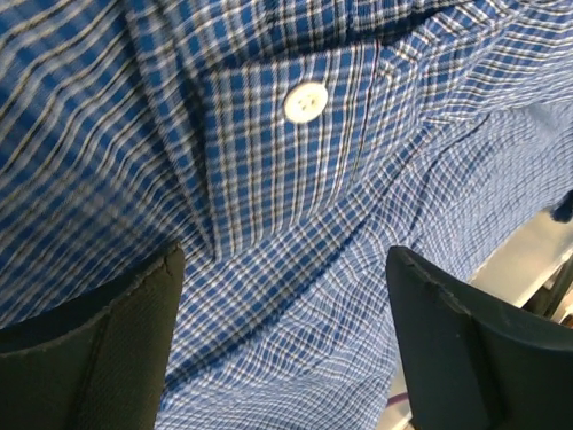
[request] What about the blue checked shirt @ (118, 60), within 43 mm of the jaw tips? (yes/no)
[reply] No.
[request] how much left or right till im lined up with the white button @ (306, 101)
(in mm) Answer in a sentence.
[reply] With respect to the gripper tips, the lateral displacement of the white button @ (306, 101) is 6 mm to the right.
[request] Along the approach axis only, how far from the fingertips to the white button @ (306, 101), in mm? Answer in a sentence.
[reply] Ignoring sideways offset, the white button @ (306, 101) is ahead of the fingertips along the approach axis by 18 mm.
